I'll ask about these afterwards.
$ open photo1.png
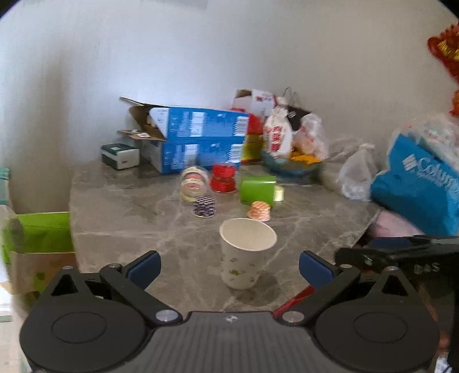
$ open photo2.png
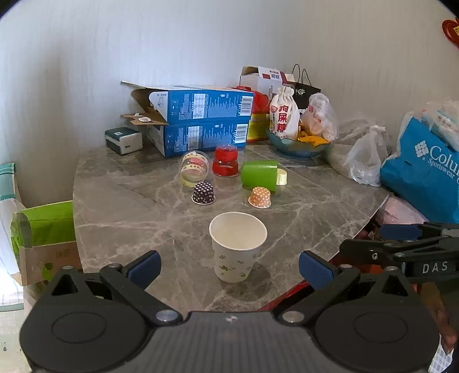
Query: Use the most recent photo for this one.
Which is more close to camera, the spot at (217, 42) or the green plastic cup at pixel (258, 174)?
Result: green plastic cup at pixel (258, 174)
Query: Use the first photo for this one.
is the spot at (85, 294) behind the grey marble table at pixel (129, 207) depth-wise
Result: no
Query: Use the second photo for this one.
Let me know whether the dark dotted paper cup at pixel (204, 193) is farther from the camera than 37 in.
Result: no
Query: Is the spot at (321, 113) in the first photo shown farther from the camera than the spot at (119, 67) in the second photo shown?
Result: yes
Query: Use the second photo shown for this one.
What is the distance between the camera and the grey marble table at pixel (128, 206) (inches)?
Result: 16.0
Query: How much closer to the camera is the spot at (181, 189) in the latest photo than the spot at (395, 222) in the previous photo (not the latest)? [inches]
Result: 3.5
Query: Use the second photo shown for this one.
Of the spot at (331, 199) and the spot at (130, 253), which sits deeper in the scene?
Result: spot at (331, 199)
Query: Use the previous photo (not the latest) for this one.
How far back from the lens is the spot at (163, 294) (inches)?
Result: 9.8
